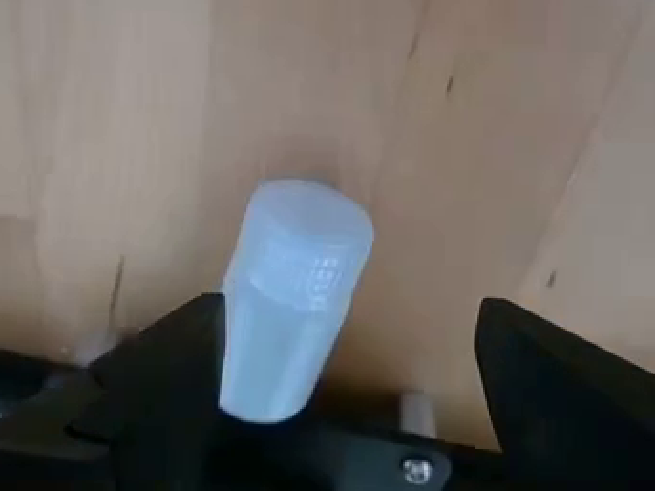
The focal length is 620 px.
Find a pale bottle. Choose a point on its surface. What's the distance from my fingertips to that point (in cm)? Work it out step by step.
Where the fingertips would meet: pixel (355, 326), depth: about 11.0 cm
Pale bottle: pixel (293, 304), depth: about 15.4 cm
Forward = object depth - fingertip depth = 15.4 - 11.0 = 4.4 cm
Right of the fingertips: about -1.1 cm
Down from the fingertips: about 0.2 cm
Distance = sqrt(forward^2 + right^2 + down^2) = sqrt(4.4^2 + (-1.1)^2 + 0.2^2) = 4.5 cm
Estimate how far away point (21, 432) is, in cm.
6.0
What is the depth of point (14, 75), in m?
0.158
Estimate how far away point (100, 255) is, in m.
0.189
